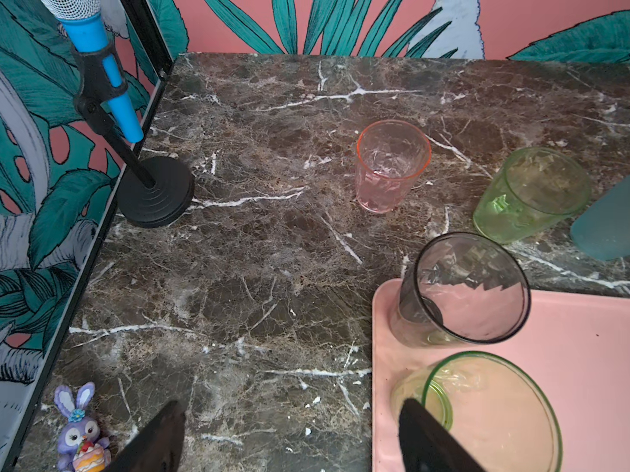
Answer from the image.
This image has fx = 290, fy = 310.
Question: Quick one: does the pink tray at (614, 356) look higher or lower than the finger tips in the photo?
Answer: Higher

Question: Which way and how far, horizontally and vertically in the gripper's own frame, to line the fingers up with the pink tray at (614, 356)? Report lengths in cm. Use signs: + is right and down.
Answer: [36.1, 15.3]

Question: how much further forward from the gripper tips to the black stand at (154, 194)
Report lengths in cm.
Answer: 35.4

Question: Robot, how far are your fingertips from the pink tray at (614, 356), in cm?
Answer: 42.7

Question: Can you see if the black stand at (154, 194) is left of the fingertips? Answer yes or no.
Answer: Yes

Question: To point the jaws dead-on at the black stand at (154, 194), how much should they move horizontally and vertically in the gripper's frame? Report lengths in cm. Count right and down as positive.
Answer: [-18.9, 3.5]

